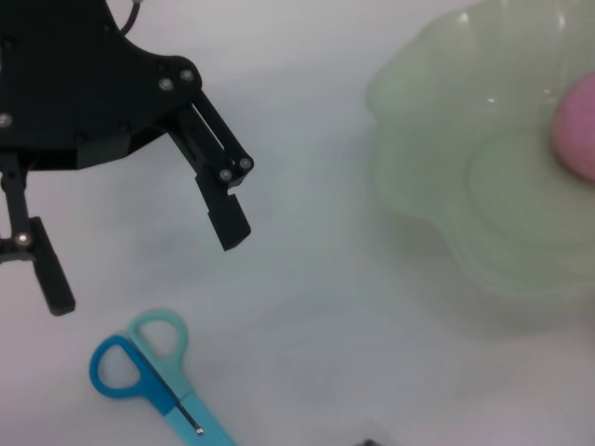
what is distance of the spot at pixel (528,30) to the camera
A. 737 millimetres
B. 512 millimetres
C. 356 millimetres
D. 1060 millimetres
C.
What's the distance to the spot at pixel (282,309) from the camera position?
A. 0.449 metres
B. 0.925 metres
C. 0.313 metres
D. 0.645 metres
C.
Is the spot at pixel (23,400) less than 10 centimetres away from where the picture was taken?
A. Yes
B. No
B.
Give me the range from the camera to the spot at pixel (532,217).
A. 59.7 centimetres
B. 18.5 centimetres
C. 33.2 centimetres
C.
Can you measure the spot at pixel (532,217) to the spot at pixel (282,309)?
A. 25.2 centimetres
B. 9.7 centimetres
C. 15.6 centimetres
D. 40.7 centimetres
C.
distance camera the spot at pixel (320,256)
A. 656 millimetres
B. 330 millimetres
B.
